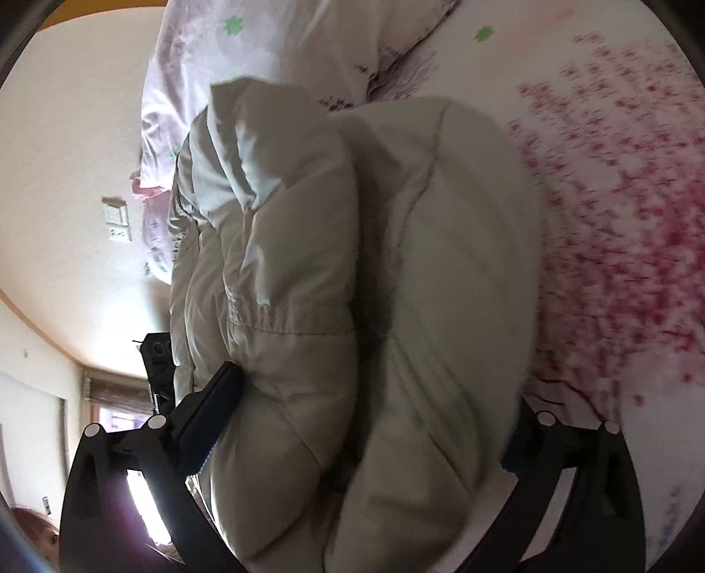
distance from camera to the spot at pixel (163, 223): 55 cm.
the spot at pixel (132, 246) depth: 66 cm.
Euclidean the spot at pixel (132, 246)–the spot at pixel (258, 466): 91 cm.
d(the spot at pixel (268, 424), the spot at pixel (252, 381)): 2 cm.
